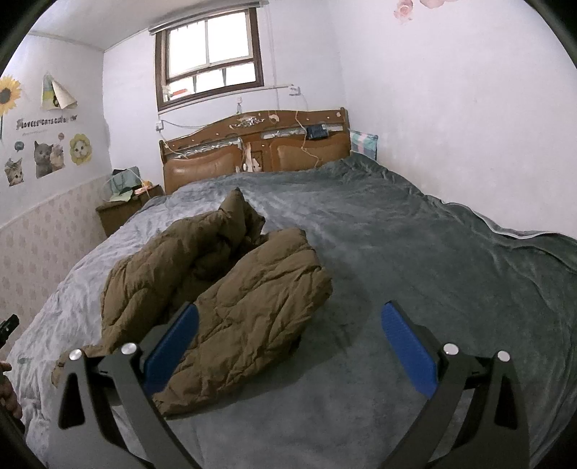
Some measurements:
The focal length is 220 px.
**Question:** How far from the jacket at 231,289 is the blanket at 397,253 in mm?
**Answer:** 502 mm

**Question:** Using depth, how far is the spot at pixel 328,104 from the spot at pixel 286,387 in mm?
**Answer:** 2280 mm

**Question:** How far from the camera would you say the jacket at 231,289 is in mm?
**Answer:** 371 mm

